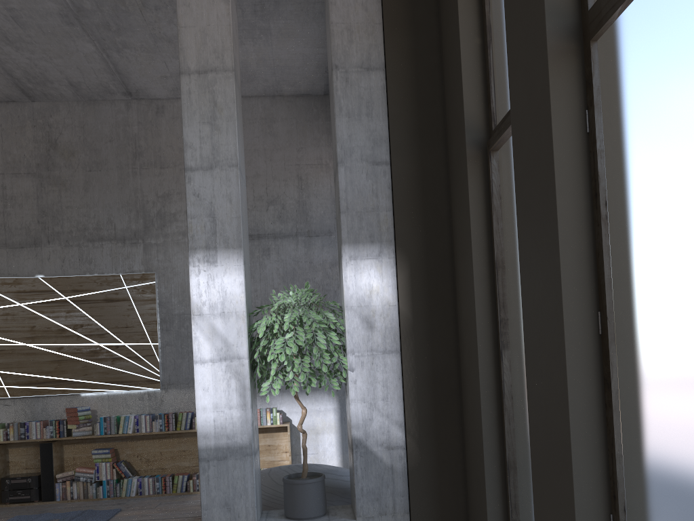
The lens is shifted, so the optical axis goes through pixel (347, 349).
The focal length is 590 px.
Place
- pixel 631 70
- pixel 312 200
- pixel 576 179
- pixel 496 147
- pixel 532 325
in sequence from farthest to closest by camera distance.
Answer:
pixel 312 200
pixel 496 147
pixel 532 325
pixel 576 179
pixel 631 70

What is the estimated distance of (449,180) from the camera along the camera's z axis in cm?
454

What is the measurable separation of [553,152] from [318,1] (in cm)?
427

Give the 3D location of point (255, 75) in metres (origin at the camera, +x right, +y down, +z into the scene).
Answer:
(-1.12, -3.38, 7.32)

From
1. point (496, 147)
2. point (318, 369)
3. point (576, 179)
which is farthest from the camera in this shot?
point (318, 369)

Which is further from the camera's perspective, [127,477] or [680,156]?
[127,477]

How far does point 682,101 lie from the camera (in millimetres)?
2082

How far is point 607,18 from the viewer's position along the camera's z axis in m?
2.49

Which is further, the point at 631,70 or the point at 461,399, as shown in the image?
the point at 461,399

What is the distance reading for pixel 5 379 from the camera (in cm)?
750

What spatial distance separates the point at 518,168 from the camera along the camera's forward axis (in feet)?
10.2

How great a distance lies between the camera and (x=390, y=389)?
14.8 feet

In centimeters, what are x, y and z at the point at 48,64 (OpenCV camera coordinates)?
(-341, -327, 679)

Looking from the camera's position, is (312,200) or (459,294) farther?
(312,200)

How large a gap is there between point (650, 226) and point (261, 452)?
20.4 feet

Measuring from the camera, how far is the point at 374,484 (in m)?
4.48

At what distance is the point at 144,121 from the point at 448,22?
4.89 m

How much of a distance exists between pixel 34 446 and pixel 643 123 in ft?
25.2

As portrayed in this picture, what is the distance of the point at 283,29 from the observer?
6344mm

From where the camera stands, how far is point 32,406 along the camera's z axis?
7.62 meters

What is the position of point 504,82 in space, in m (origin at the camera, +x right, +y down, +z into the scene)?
(1.01, -1.72, 3.83)

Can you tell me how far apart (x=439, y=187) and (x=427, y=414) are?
1738 mm

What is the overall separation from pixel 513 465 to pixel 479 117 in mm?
2377
